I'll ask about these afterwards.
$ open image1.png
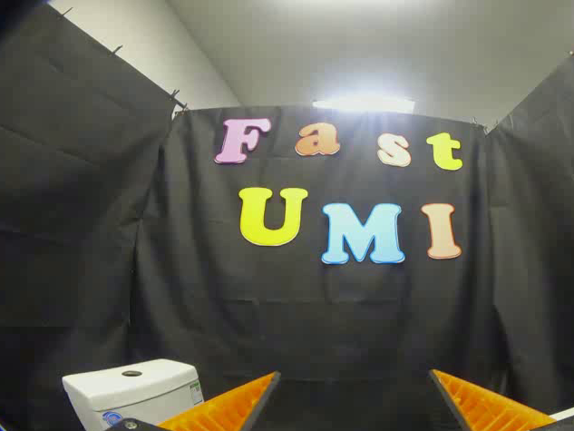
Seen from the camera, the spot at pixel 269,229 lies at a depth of 128.6cm.
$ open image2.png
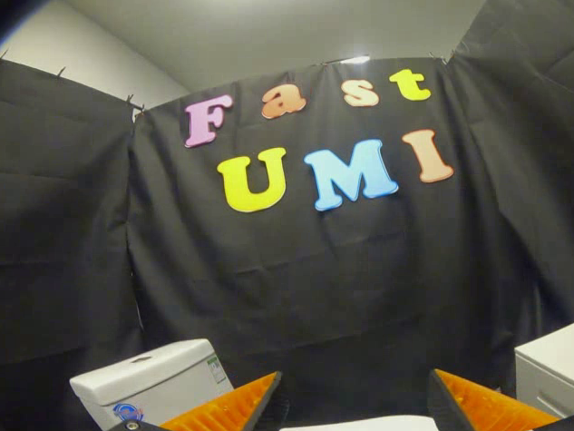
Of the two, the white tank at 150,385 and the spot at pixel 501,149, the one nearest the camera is the white tank at 150,385.
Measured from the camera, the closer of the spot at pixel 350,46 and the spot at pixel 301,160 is the spot at pixel 301,160.
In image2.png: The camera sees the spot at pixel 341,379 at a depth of 90.6cm.
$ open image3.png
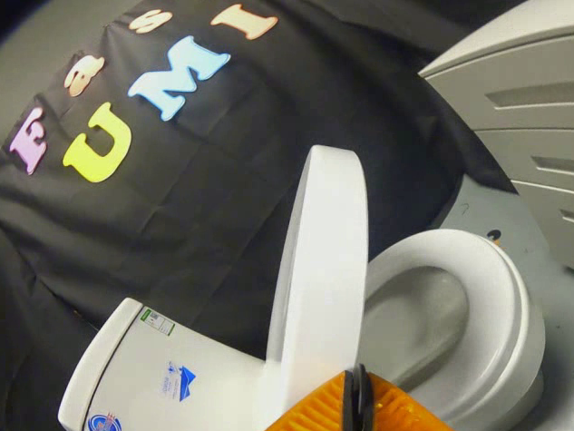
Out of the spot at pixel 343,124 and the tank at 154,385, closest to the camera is the tank at 154,385.
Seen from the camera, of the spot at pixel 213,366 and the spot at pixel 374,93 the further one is the spot at pixel 374,93.
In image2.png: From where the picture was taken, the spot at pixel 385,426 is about 42.1cm away.
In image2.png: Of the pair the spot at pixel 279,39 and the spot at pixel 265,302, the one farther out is the spot at pixel 279,39.
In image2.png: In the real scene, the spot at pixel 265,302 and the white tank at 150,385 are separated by 73.7cm, point to point.
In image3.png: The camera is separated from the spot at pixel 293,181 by 96.2cm.
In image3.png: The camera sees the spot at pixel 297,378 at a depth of 11.8cm.
